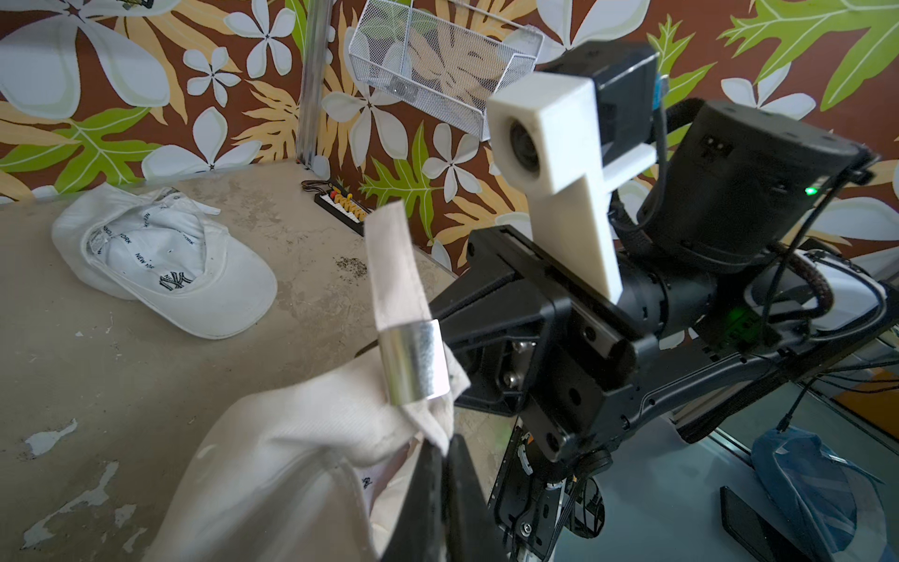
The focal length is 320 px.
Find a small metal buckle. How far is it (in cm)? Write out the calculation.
Location: (413, 358)
Edge pixels: (383, 367), (444, 356)
Apparent size = sqrt((444 - 383)^2 + (367 - 356)^2) = 62 px
Actual size: about 1.9 cm
Distance = focal length * actual size / apparent size = 320 * 1.9 / 62 = 9.8 cm
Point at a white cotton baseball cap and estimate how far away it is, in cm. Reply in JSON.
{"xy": [145, 247], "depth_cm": 43.2}
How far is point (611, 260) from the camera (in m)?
0.123
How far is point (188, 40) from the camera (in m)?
0.513
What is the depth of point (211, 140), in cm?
62.7
